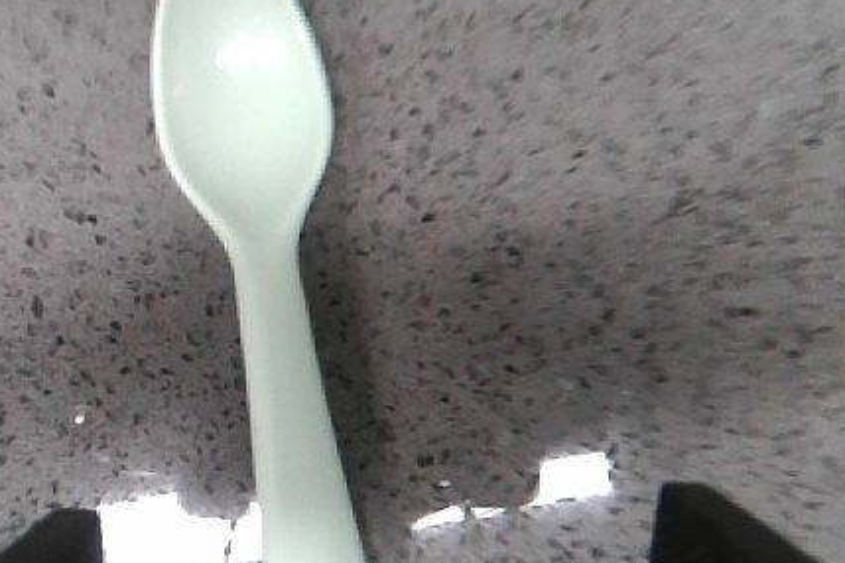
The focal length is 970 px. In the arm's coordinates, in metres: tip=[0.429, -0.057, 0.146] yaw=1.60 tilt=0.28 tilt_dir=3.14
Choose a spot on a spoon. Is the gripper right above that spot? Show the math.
Spoon: at (282, 376)
Going straight down, the gripper lands at: (358, 422)
Offset right in the image ≈ -0.016 m
Offset up in the image ≈ 0.010 m
Image right, in the arm's axes = (cos(yaw), sin(yaw)) = (cos(1.60), sin(1.60)) = (-0.029, 1.000)
Image up, in the arm's axes = (-sin(yaw), cos(yaw)) = (-1.000, -0.029)
Move = offset right · image right + offset up · image up = -0.016 · (-0.029, 1.000) + 0.010 · (-1.000, -0.029) = (-0.010, -0.016) m
Target = tip + move = (0.429, -0.057) + (-0.010, -0.016) = (0.419, -0.073) m
Distance to move = √((-0.010)² + (-0.016)²) = 0.019 m
Lined up (within 0.02 m)? 0.019 < 0.02, so yes
